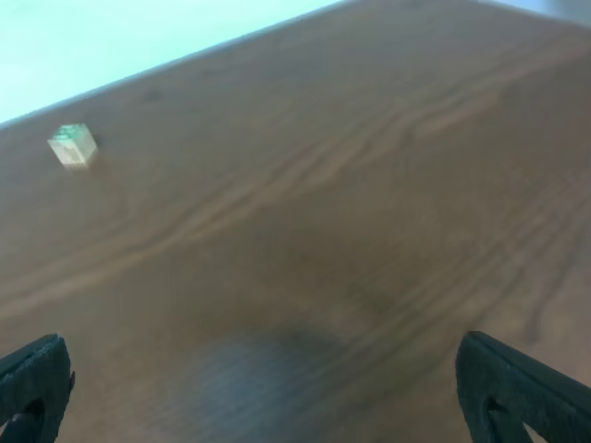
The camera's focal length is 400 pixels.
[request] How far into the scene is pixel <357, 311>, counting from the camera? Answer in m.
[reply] That's 0.250 metres.
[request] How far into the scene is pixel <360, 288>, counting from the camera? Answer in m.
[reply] That's 0.261 metres.
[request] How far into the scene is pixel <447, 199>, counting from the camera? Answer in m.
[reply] That's 0.308 metres.
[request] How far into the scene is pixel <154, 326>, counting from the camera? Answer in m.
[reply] That's 0.255 metres.
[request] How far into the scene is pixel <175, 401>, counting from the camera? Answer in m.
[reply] That's 0.220 metres.
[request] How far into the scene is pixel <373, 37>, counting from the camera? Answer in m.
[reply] That's 0.524 metres.
